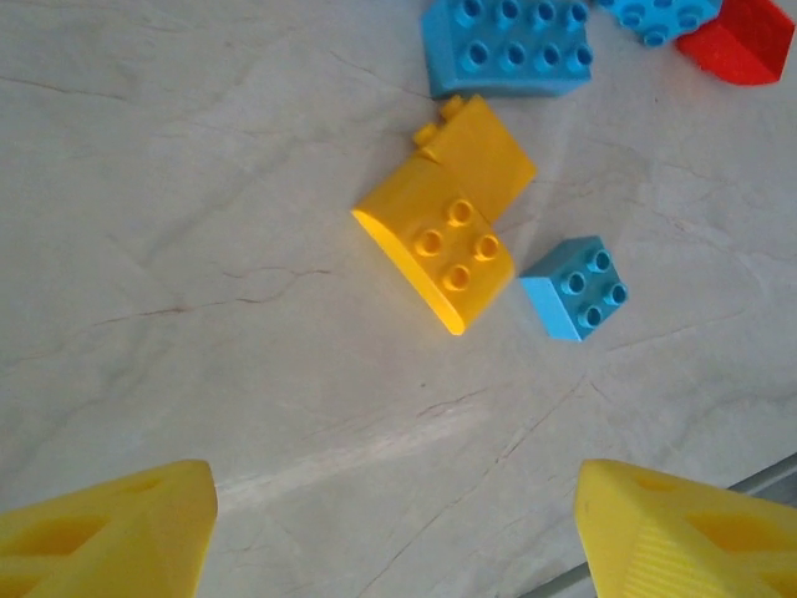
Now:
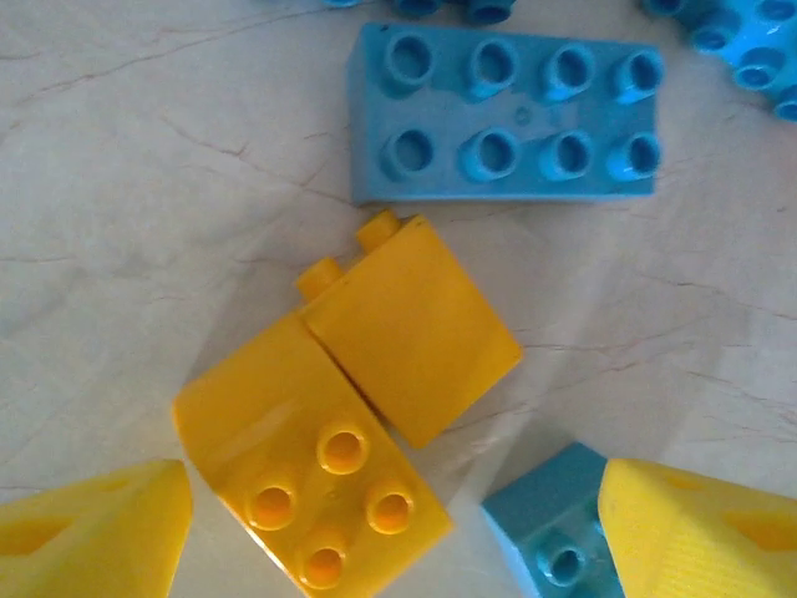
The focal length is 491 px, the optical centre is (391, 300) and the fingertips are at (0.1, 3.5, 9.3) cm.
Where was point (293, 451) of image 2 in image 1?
[434, 219]
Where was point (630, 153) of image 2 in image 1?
[577, 55]
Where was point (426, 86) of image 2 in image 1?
[479, 21]
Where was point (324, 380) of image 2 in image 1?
[443, 182]
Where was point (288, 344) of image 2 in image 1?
[418, 168]
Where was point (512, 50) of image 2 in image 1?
[516, 3]
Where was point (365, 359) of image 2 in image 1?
[461, 172]
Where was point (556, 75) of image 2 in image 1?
[538, 14]
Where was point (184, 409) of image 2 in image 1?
[365, 208]
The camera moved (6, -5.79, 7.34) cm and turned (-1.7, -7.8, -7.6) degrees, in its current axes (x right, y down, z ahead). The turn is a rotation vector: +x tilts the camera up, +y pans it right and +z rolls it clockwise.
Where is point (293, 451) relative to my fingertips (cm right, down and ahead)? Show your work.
In image 1: (434, 219)
Lens distortion: small
Without the rotation = (434, 219) rotated by (1.7, 7.8, 7.6) degrees = (515, 213)
Shift in y = 213 - 451 = -238 px
Pixels from centre = 213 - 300 = -87 px
Depth = (focal length · move down - pixels from centre · move ahead) / shift = (491 · (-5.79) - (-87) · 7.34) / (-238) = (-2842.89 - (-638.58)) / (-238) = -2204.31 / (-238) = 9.3 cm
Right of the camera = (x - centre x) · depth / focal length = (293 - 391) · 9.3 / 491 = -1.9 cm
Down from the camera = (y - centre y) · depth / focal length = (451 - 300) · 9.3 / 491 = 2.9 cm
Offset = (right, down, depth) - fingertips = (-1.9, 2.9, 9.3) - (0.1, 3.5, 9.3) = (-2.0, -0.6, 0.0) cm
Is that point where the fingertips would close? yes
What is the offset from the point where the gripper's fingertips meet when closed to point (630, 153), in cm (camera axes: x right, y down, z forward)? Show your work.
In image 1: (577, 55)
Lens distortion: small
Without the rotation = (577, 55) rotated by (1.7, 7.8, 7.6) degrees = (697, 52)
Shift in y = 52 - 153 = -101 px
Pixels from centre = 52 - 300 = -248 px
Depth = (focal length · move down - pixels from centre · move ahead) / shift = (491 · (-5.79) - (-248) · 7.34) / (-101) = (-2842.89 - (-1820.32)) / (-101) = -1022.57 / (-101) = 10.1 cm
Right of the camera = (x - centre x) · depth / focal length = (630 - 391) · 10.1 / 491 = 4.9 cm
Down from the camera = (y - centre y) · depth / focal length = (153 - 300) · 10.1 / 491 = -3.0 cm
Offset = (right, down, depth) - fingertips = (4.9, -3.0, 10.1) - (0.1, 3.5, 9.3) = (4.8, -6.5, 0.8) cm
Is that point where the fingertips would close? no
